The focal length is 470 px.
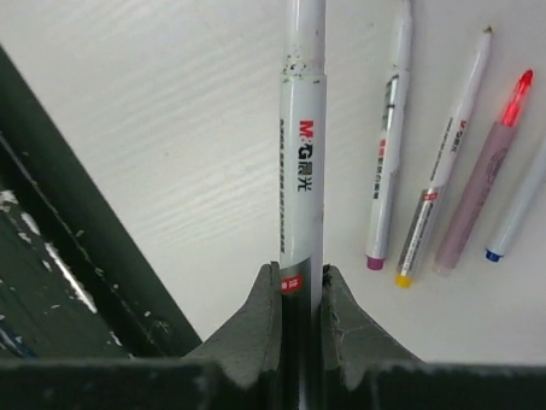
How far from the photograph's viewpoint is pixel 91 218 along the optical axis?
0.269 metres

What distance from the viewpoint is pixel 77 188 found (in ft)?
0.861

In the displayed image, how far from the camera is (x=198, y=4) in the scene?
217 millimetres

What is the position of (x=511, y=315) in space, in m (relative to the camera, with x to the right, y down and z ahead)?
(0.130, 0.060, 0.244)

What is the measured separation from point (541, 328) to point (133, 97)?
0.246 meters

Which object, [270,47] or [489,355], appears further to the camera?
[489,355]

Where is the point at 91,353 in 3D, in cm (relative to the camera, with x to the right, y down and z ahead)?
(-11.0, 9.1, 29.1)

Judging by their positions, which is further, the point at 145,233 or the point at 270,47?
the point at 145,233

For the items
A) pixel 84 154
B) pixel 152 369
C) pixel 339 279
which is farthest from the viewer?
pixel 84 154

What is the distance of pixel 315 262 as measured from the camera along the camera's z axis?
107 mm

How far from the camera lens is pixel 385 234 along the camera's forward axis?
232 millimetres

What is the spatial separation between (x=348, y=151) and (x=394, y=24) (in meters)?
0.060

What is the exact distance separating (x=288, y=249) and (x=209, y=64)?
146 mm

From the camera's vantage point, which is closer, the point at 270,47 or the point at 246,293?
the point at 270,47

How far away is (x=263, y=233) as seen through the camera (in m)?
0.250

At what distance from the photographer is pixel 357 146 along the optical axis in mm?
226

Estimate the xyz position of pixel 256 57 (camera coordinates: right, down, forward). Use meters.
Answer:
(-0.007, -0.068, 0.220)

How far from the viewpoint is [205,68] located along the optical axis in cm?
22.6

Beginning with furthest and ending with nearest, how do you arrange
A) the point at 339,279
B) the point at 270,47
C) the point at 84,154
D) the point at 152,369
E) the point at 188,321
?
the point at 188,321, the point at 84,154, the point at 270,47, the point at 339,279, the point at 152,369

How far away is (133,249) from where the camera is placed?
27.0 centimetres

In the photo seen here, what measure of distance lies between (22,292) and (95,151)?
0.102m

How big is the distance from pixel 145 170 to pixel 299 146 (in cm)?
16.6
